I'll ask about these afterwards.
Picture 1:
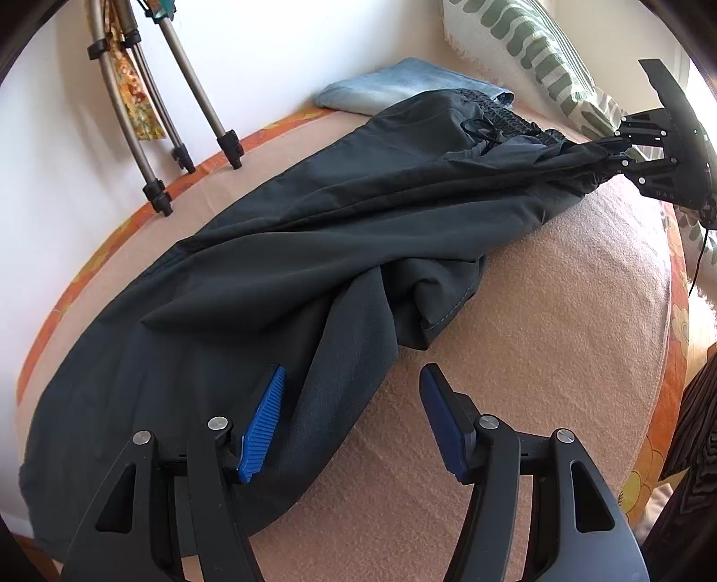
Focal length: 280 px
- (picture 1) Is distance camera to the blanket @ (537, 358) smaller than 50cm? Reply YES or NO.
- YES
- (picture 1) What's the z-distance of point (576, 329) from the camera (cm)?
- The camera sees point (576, 329) at a depth of 22cm.
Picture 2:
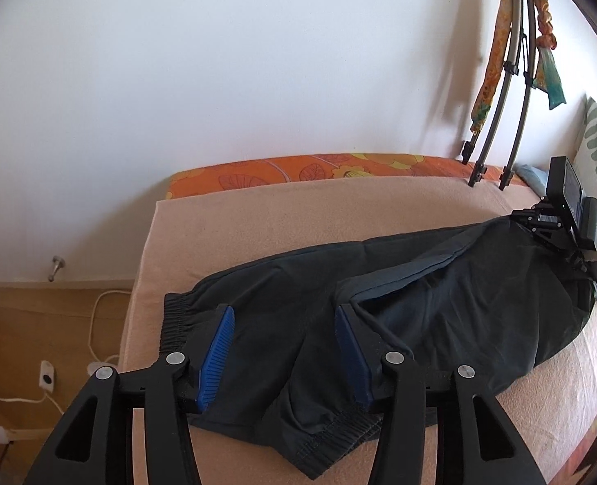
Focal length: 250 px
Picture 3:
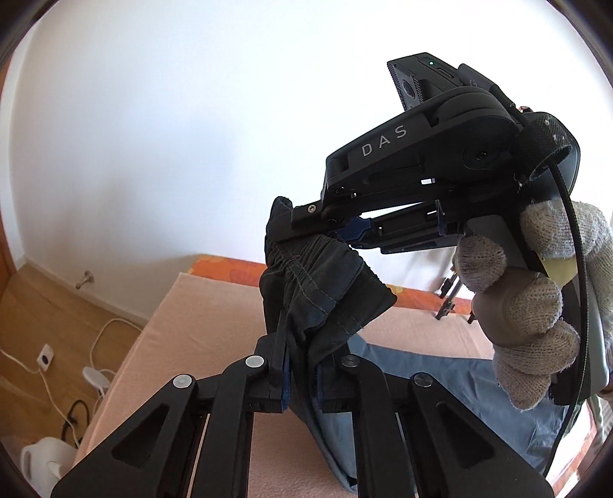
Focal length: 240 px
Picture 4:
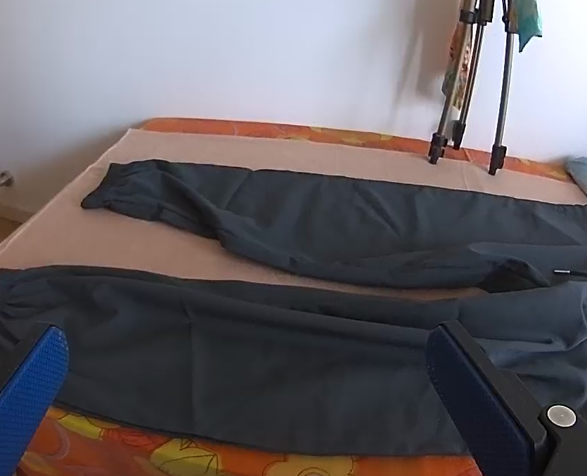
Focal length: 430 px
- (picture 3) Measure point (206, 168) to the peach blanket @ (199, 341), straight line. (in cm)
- The direct distance between point (206, 168) and the peach blanket @ (199, 341) works out to 29cm.
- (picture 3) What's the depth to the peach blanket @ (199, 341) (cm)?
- Seen from the camera, the peach blanket @ (199, 341) lies at a depth of 28cm.
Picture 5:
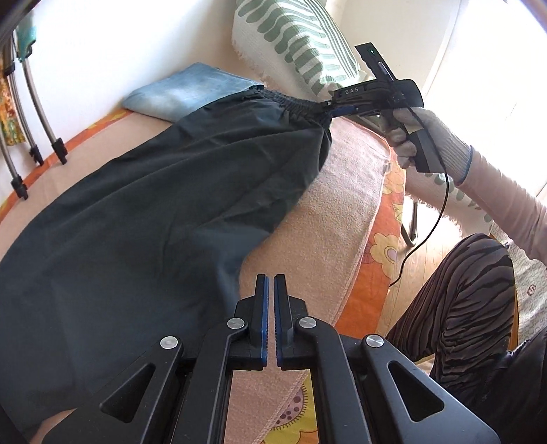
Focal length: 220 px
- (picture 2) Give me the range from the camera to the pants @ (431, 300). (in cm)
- The estimated depth of the pants @ (431, 300) from the camera is 20cm.
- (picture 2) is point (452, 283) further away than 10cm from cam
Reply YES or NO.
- YES
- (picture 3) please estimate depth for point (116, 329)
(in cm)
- The range from the camera to point (116, 329) is 54cm.
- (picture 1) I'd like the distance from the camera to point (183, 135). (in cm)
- Seen from the camera, point (183, 135) lies at a depth of 31cm.
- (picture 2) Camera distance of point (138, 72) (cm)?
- From where the picture was taken, point (138, 72) is about 23cm away.
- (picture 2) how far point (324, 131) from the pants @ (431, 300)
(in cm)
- Taking depth into account, point (324, 131) and the pants @ (431, 300) are 29cm apart.
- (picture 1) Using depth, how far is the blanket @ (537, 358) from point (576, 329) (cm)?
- The Euclidean distance from the blanket @ (537, 358) to point (576, 329) measures 7cm.
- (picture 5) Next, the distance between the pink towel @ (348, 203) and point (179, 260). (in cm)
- The segment joining the pink towel @ (348, 203) and point (179, 260) has a length of 19cm.
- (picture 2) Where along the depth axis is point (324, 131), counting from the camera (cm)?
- From the look of it, point (324, 131) is 37cm from the camera.
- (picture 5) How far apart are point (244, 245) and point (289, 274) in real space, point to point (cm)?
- A straight line from point (244, 245) to point (289, 274) would be 5cm long.
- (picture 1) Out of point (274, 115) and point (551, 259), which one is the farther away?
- Ranking point (274, 115) and point (551, 259) by depth, the farther comes out as point (274, 115).
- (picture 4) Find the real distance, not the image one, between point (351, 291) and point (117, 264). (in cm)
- A string stretched from point (351, 291) to point (117, 264) would measure 22cm.
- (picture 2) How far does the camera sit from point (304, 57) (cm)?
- Along the camera's viewing axis, point (304, 57) is 27cm out.
